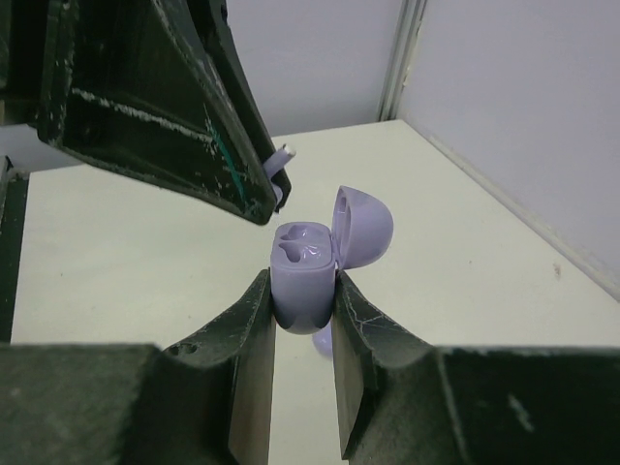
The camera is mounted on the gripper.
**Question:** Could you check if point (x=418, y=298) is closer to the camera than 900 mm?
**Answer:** yep

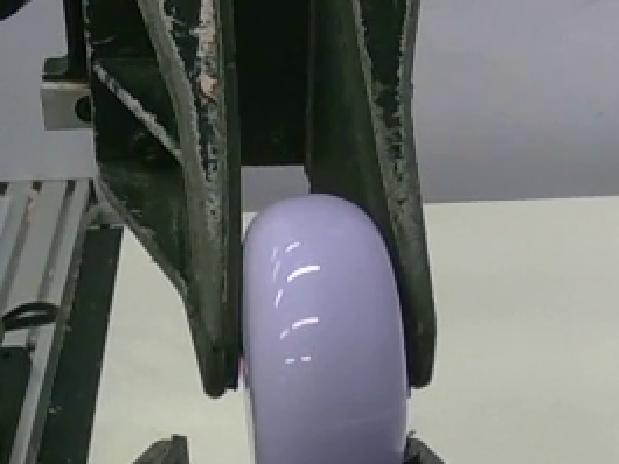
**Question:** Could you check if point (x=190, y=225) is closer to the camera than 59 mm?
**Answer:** nope

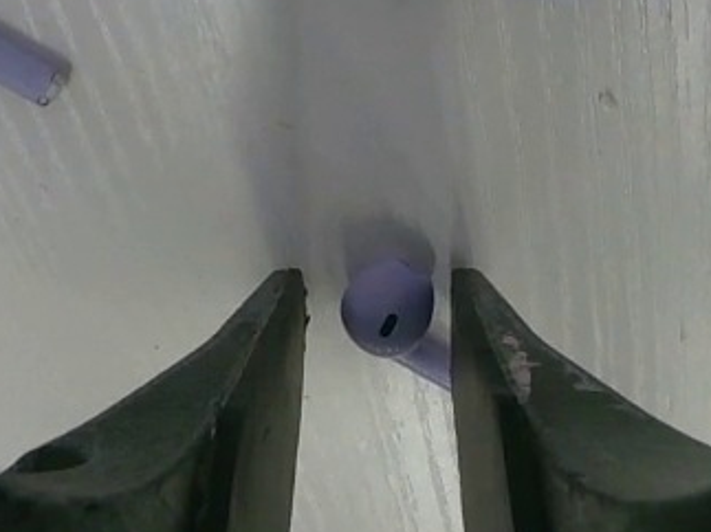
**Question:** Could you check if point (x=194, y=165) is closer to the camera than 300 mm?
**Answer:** yep

